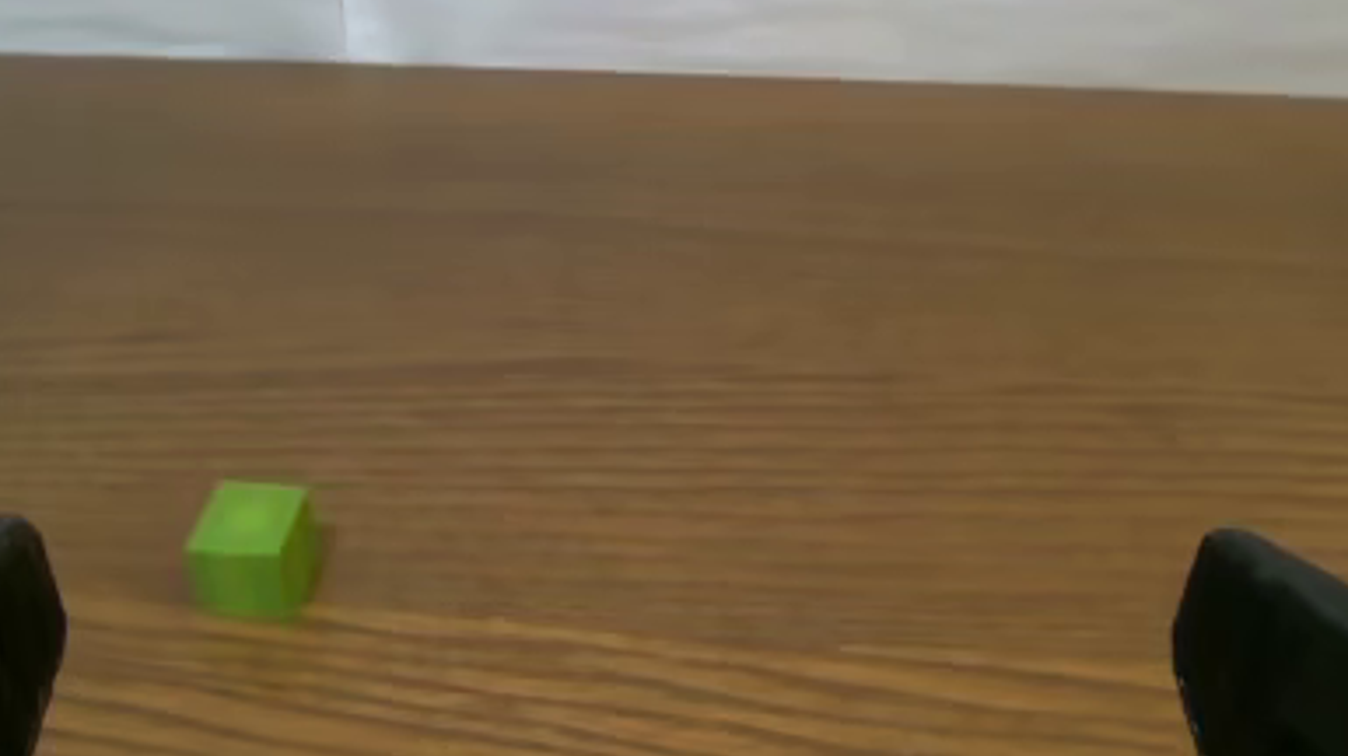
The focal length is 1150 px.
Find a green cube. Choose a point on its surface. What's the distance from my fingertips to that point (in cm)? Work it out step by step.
Where the fingertips would meet: at (614, 588), depth ≈ 9.9 cm
Green cube: at (253, 544), depth ≈ 30.8 cm
Ahead = object depth - fingertip depth = 30.8 - 9.9 = 20.9 cm
Right of the fingertips ≈ -9.6 cm
Down from the fingertips ≈ 5.2 cm
Straight-line distance = √(ahead² + right² + down²) = √(20.9² + (-9.6)² + 5.2²) = 23.6 cm
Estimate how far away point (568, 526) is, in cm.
35.1
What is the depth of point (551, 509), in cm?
35.7
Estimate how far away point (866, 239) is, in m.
0.495
